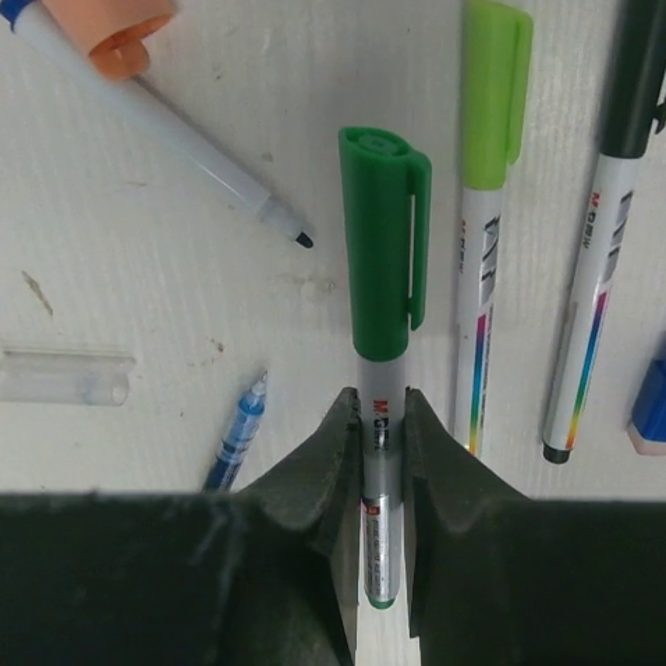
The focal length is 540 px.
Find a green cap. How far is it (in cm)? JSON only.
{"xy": [382, 172], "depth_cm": 8.2}
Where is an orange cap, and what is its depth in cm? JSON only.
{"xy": [106, 28], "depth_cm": 11.0}
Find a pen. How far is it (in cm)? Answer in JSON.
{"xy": [652, 18], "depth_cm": 11.6}
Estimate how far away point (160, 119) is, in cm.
13.2
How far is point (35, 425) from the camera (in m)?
0.19
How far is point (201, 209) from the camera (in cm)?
15.0
